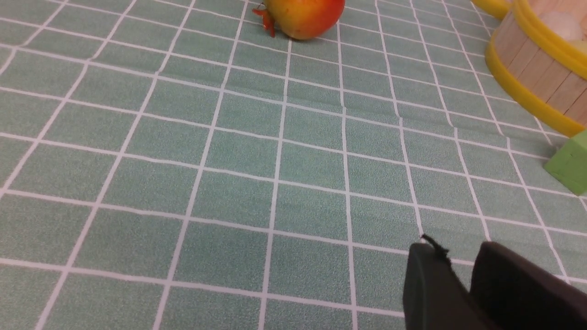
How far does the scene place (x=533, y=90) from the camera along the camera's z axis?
39.5cm

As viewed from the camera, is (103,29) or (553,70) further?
(553,70)

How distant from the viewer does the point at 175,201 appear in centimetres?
24.5

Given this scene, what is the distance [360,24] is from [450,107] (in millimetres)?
142

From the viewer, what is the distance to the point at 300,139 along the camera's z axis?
305 mm

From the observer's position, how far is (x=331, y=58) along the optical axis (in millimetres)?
388

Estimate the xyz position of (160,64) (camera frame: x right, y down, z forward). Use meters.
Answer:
(-0.106, -0.083, 0.326)

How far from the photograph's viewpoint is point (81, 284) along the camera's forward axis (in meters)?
0.201

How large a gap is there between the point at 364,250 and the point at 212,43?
0.225 meters

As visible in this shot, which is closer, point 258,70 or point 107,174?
point 107,174

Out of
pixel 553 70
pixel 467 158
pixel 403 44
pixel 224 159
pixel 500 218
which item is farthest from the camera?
pixel 403 44

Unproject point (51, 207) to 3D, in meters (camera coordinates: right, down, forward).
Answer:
(-0.132, 0.020, 0.224)

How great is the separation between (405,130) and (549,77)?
15.6 cm

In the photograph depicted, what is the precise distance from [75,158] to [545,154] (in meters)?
0.365

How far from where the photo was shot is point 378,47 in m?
0.423

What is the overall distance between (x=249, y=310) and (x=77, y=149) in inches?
5.68

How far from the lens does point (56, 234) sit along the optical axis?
0.215 meters

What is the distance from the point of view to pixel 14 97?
0.887ft

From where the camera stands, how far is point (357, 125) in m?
0.330

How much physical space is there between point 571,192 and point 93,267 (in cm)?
34.7

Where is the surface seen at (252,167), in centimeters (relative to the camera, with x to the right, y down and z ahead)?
(-2.9, -0.2, 27.6)

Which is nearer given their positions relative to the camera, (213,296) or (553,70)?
(213,296)

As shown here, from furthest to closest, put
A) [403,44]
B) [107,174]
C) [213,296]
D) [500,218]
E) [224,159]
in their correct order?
1. [403,44]
2. [500,218]
3. [224,159]
4. [107,174]
5. [213,296]
